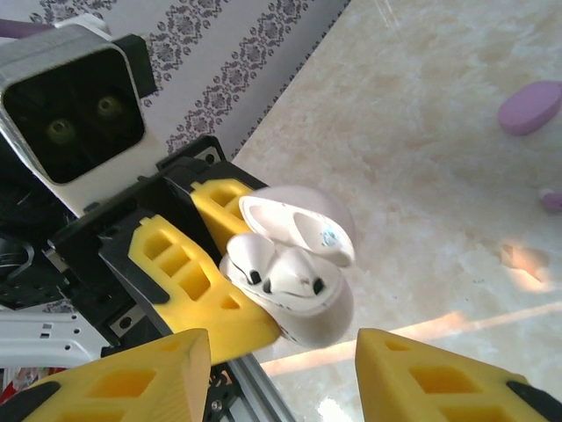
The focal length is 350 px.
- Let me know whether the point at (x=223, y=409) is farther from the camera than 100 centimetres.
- No
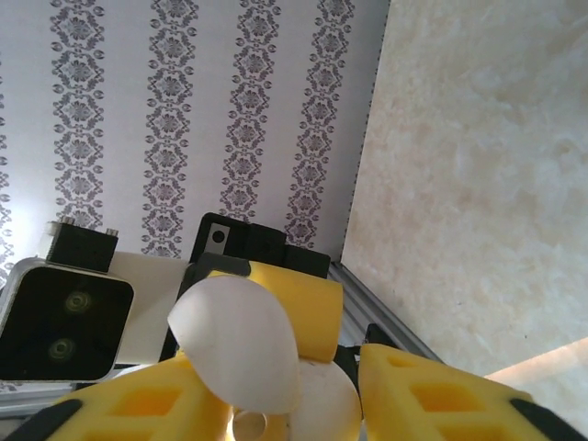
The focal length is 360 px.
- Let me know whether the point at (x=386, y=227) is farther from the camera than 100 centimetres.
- No
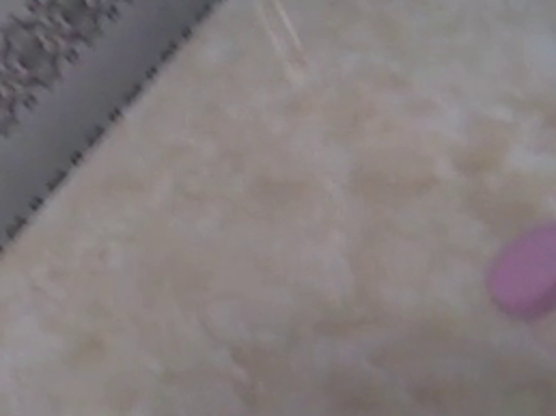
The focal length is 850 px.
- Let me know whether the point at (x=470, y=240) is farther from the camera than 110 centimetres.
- No
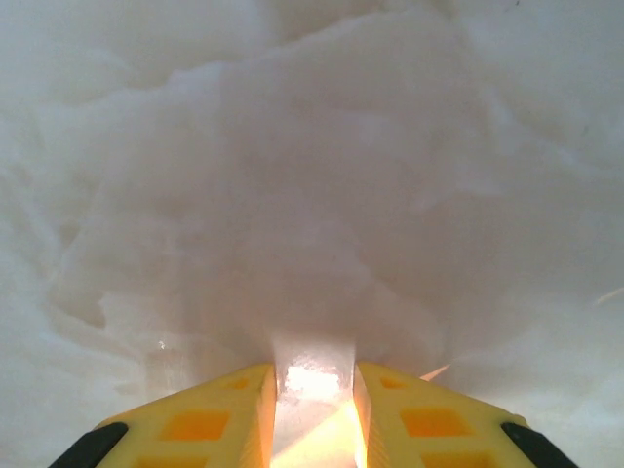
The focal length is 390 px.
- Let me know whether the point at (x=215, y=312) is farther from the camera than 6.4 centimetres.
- Yes
